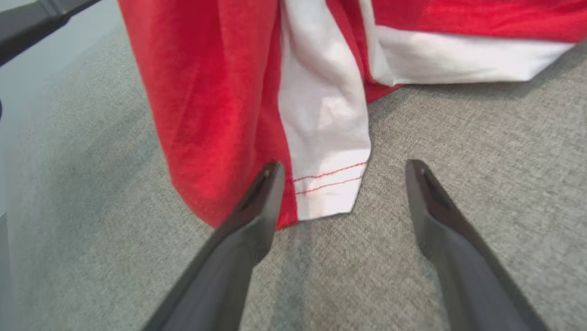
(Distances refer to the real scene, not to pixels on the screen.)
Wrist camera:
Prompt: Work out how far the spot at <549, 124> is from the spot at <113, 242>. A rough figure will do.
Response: 20 cm

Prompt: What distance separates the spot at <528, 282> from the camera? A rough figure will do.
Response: 8 cm

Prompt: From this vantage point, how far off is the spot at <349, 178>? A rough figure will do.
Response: 11 cm

